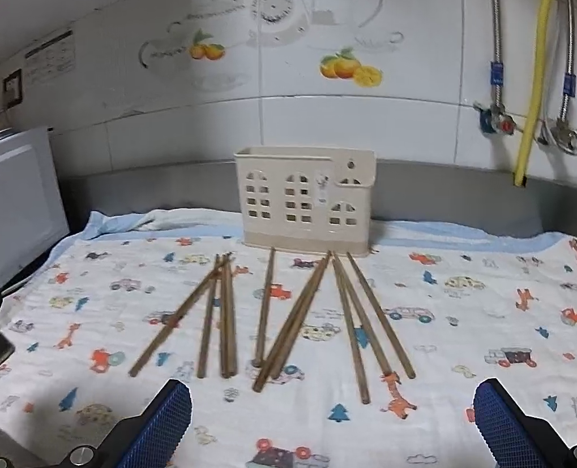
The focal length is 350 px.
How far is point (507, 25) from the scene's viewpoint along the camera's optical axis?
424 millimetres

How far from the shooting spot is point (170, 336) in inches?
13.87

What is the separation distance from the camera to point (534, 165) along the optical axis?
0.510m

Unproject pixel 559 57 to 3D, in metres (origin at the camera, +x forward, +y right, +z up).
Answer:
(0.414, 0.450, 0.338)

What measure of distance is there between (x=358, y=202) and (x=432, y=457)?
33.1 cm

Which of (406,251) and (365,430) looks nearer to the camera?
(365,430)

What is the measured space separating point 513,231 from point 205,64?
0.628 meters

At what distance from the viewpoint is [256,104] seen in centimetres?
57.2

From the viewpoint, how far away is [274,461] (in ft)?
0.696

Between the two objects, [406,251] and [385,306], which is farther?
[406,251]

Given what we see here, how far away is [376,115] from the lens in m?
0.544

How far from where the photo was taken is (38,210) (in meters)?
0.554

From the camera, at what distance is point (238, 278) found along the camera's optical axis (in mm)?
454

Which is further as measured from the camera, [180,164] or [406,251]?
[180,164]

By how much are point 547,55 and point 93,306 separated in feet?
2.653

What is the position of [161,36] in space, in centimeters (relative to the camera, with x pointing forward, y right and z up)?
(54.0, -24.1, 37.0)

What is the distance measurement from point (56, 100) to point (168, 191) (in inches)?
14.79
